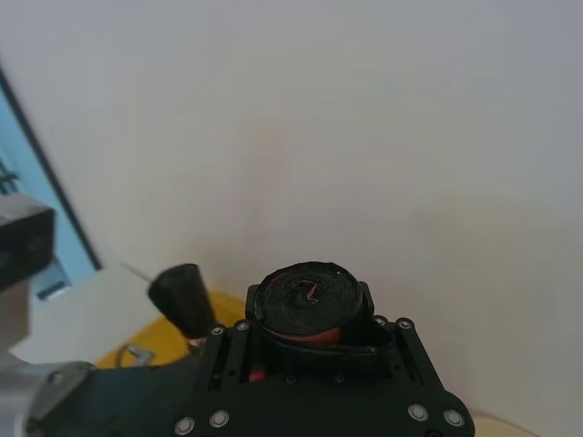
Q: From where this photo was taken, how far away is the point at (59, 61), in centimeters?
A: I'd estimate 55.5cm.
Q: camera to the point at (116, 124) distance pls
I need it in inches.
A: About 20.7in.
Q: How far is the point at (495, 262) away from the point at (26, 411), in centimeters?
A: I'd say 29.8cm.
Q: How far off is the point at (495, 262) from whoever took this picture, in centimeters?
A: 23.7cm or so.
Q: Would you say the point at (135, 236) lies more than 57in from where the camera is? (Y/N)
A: N
